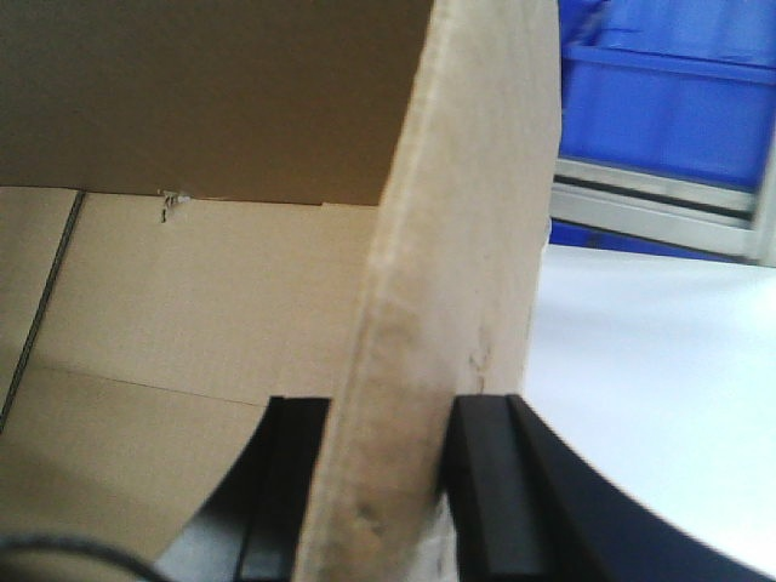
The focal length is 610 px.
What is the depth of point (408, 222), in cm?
8.2
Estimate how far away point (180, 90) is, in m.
0.28
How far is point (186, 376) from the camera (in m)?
0.36
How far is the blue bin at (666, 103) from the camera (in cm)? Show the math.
Real size ≈ 14.1 cm
Edge pixels: (657, 172), (673, 57)
Size in the image = √((673 − 657)² + (172 − 57)²) = 116 px
Distance from the camera = focal length × real size ÷ size in the image = 610 × 14.1 ÷ 116 = 74.1 cm
